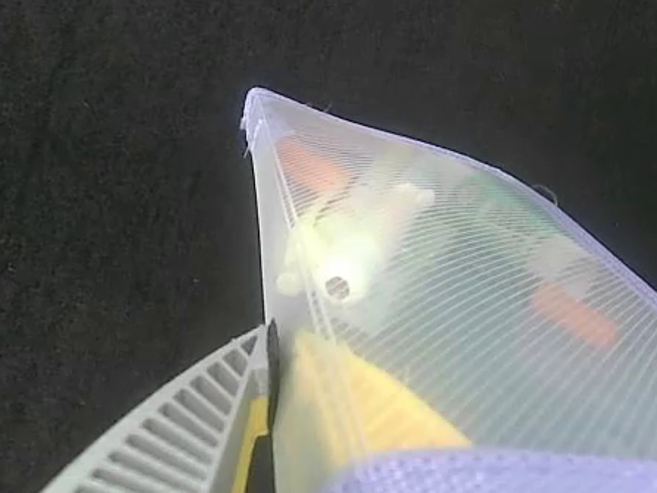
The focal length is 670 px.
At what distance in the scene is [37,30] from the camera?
262 mm

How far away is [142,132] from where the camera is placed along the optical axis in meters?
0.268

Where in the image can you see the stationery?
(365, 231)

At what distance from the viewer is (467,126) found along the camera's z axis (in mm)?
284

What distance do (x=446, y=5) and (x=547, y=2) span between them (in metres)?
0.045

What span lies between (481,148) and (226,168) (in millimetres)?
109

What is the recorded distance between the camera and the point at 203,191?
0.272 metres

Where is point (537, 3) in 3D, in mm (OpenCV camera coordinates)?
(90, -105, 286)

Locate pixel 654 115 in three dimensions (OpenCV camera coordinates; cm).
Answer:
(14.6, -5.9, 29.5)

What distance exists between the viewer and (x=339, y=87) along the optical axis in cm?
27.6

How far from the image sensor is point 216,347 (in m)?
0.275

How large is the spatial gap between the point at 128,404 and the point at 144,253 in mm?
61

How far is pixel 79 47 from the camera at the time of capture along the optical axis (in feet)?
0.866

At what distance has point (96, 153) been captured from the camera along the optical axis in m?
0.266

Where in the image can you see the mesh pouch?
[483, 342]

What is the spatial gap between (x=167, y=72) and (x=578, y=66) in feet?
0.573
